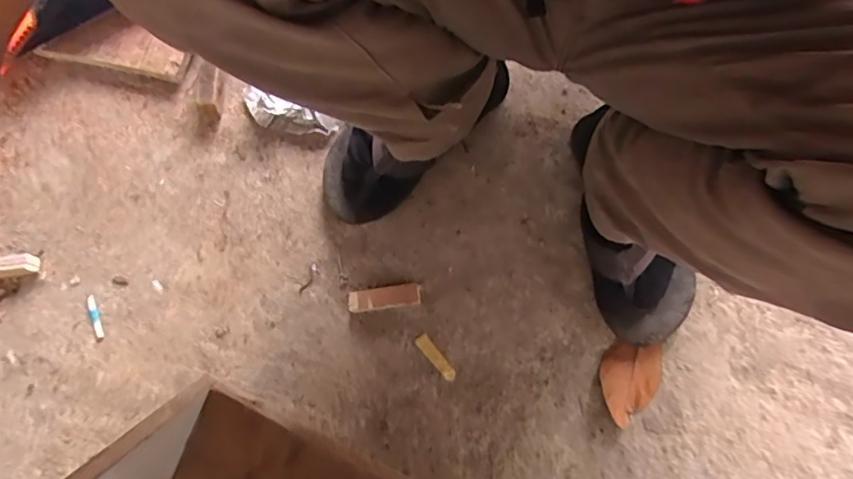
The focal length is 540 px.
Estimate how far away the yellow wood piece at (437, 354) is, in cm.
60.7
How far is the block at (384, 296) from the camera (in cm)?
61.7
